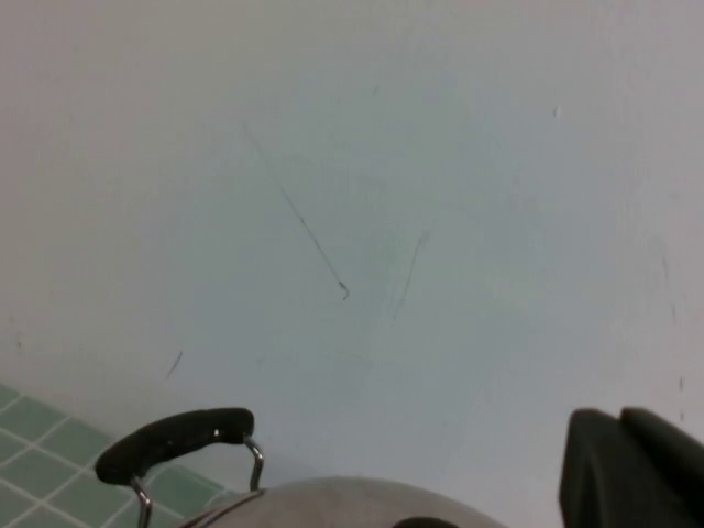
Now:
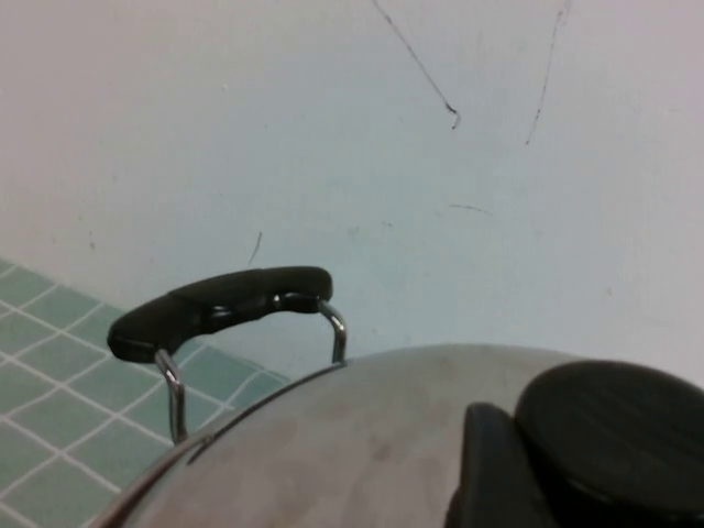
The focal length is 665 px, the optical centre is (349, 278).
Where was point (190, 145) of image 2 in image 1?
[125, 276]
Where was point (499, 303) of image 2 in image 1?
[370, 427]
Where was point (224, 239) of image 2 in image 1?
[145, 353]
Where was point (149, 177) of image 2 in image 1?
[81, 295]
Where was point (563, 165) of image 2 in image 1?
[419, 336]
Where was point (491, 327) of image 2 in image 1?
[362, 445]
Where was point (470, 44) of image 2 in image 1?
[358, 245]
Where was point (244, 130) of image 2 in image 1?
[176, 272]
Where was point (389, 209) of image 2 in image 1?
[291, 349]
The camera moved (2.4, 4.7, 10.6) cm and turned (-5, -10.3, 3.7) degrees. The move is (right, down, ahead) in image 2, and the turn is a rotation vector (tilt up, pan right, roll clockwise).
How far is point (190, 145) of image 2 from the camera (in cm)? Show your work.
Match in image 1: (125, 276)
Lens distortion: small
Corrected for the turn = (125, 276) rotated by (5, 10.3, -3.7) degrees = (250, 229)
Shift in y = 229 - 145 = 84 px
Pixels from centre = 229 - 278 = -49 px
Depth = (focal length * move down - pixels from centre * move ahead) / shift = (665 * 4.7 - (-49) * 10.6) / 84 = (3125.5 - (-519.4)) / 84 = 3644.9 / 84 = 43.4 cm
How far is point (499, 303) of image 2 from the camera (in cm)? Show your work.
Match in image 1: (370, 427)
Lens distortion: small
Corrected for the turn = (370, 427) rotated by (5, 10.3, -3.7) degrees = (498, 364)
Shift in y = 364 - 303 = 61 px
Pixels from centre = 364 - 278 = 86 px
Depth = (focal length * move down - pixels from centre * move ahead) / shift = (665 * 4.7 - 86 * 10.6) / 61 = (3125.5 - 911.6) / 61 = 2213.9 / 61 = 36.3 cm
